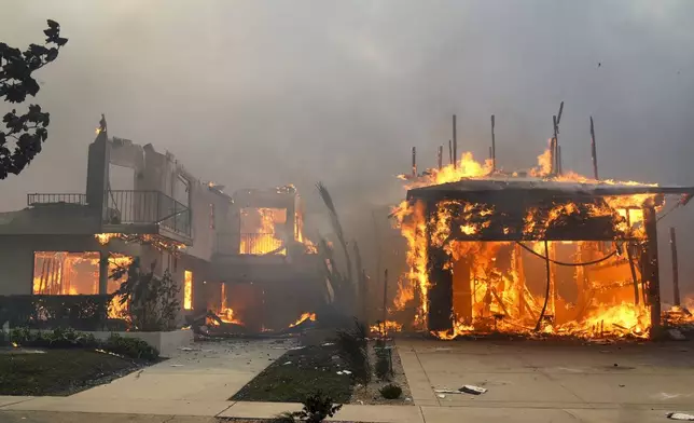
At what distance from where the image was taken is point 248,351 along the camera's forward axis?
47.5ft

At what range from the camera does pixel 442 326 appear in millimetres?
15781

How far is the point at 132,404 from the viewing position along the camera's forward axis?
7.55 m

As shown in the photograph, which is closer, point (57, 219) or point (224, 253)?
point (57, 219)

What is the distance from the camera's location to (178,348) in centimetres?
1484

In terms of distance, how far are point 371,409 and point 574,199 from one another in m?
11.1

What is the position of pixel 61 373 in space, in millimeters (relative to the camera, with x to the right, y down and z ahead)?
(-4756, 2706, 9320)

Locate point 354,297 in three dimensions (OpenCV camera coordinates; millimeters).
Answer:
(297, 3638, 23719)

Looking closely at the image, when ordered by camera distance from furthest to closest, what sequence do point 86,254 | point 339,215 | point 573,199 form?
1. point 339,215
2. point 86,254
3. point 573,199

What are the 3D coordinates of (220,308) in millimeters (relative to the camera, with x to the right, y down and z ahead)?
(-6269, 4775, 27656)

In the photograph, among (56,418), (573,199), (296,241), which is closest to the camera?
(56,418)

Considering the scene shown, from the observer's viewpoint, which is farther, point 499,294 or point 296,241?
point 296,241

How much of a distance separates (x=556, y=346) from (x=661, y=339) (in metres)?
3.70

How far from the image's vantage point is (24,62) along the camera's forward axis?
6.78 metres

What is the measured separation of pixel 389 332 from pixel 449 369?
648cm

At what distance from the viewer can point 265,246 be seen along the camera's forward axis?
30.2 meters

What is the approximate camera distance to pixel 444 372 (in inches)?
392

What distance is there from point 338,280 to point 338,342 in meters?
14.7

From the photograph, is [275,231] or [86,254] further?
[275,231]

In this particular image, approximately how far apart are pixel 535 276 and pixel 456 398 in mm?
15092

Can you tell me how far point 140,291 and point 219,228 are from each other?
46.2ft

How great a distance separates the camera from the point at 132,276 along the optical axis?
15453 millimetres

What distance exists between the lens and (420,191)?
1568 cm
